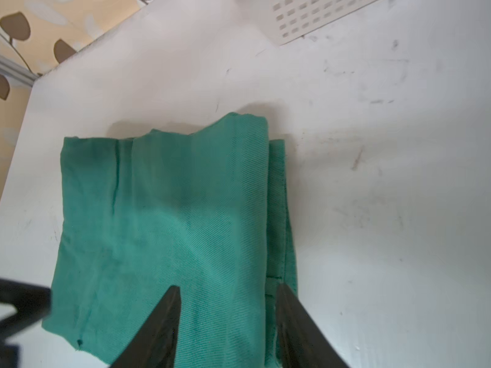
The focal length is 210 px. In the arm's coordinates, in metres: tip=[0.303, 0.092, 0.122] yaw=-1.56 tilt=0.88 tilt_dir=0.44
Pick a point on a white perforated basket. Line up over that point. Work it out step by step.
White perforated basket: at (286, 19)
Spot straight below the gripper: (265, 277)
Offset right in the image ≈ 0.038 m
Offset up in the image ≈ 0.219 m
Image right, in the arm's axes = (cos(yaw), sin(yaw)) = (cos(-1.56), sin(-1.56)) = (0.011, -1.000)
Image up, in the arm's axes = (-sin(yaw), cos(yaw)) = (1.000, 0.011)
Move = offset right × image right + offset up × image up = 0.038 × (0.011, -1.000) + 0.219 × (1.000, 0.011) = (0.219, -0.036) m
Target = tip + move = (0.303, 0.092) + (0.219, -0.036) = (0.522, 0.056) m
Length of the move = √(0.219² + (-0.036)²) = 0.222 m
Already lined up (within 0.02 m)? 0.222 ≥ 0.02, so no
